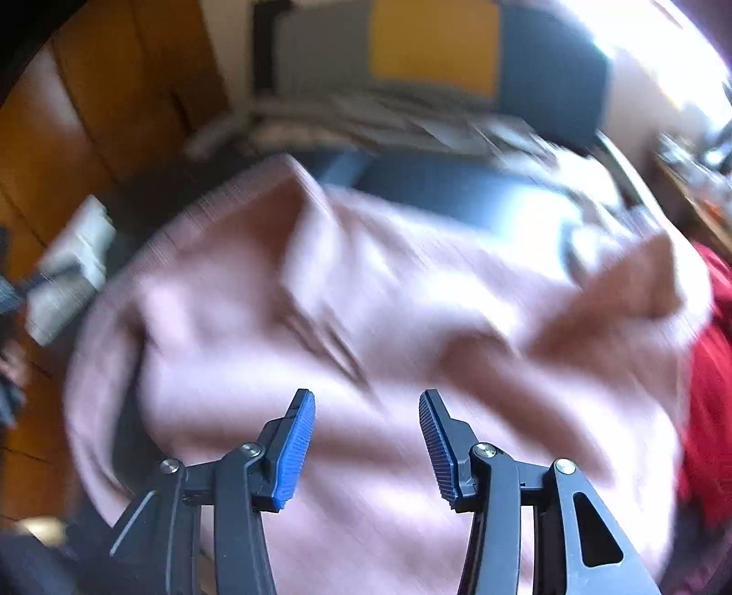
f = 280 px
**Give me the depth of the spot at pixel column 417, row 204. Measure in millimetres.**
296 mm.

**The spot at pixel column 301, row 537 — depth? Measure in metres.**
0.132 m.

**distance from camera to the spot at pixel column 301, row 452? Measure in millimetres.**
92 mm.

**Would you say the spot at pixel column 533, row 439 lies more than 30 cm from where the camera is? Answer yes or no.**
No.

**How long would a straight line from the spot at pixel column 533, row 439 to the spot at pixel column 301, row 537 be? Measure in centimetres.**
16.1 cm.

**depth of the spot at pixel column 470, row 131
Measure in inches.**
20.0 in.

